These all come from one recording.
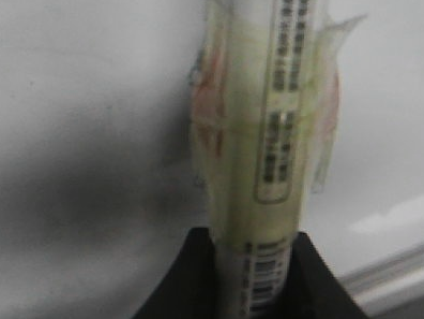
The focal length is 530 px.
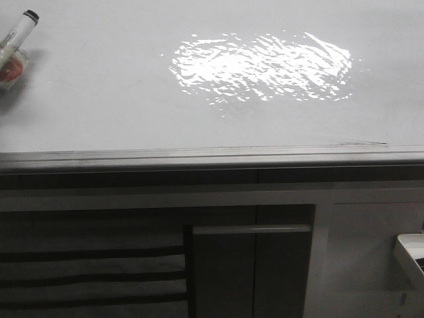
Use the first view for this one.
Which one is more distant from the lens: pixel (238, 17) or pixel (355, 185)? pixel (355, 185)
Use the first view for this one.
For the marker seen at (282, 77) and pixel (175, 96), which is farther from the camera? pixel (175, 96)
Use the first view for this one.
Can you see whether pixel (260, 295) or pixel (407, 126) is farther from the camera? pixel (407, 126)
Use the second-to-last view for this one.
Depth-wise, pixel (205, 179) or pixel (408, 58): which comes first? pixel (205, 179)
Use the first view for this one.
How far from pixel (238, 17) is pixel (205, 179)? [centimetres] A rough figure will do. approx. 3 centimeters
